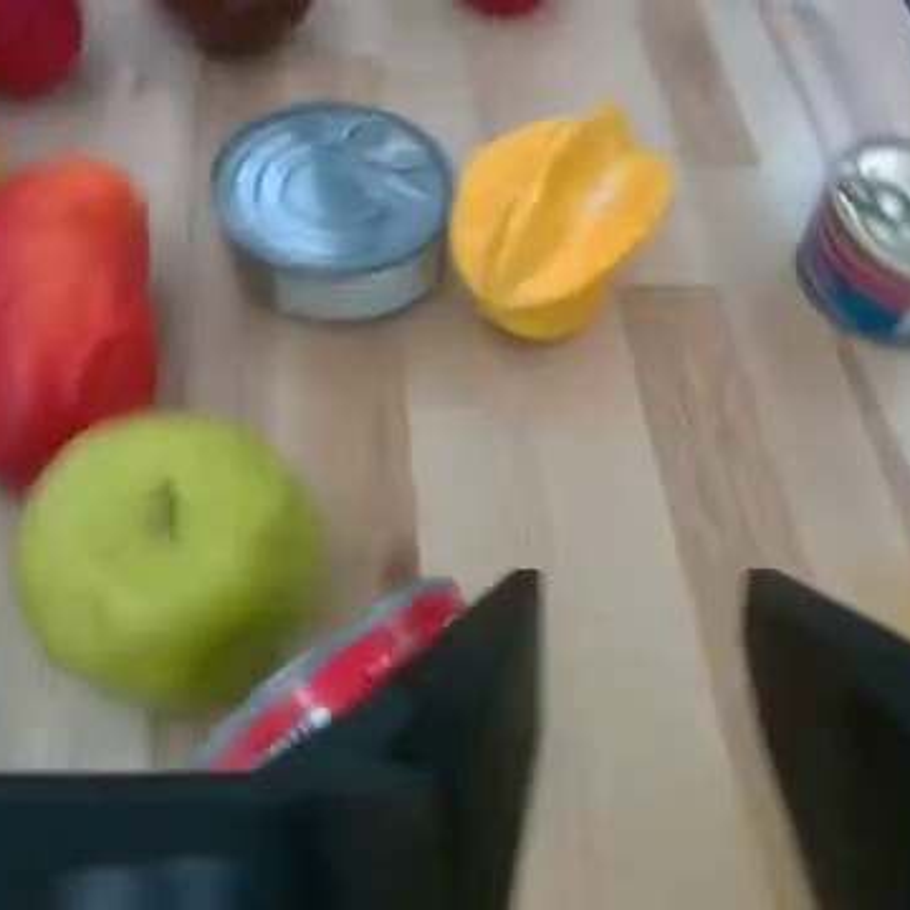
Distance from the claw tips to the silver can seen at (x=334, y=206) is estimated at 23.5 centimeters.
Distance from the claw tips to the starfruit seen at (x=554, y=216) is estimated at 20.8 centimeters.
Distance from the claw tips to the red can seen at (x=334, y=663) is estimated at 7.8 centimeters.
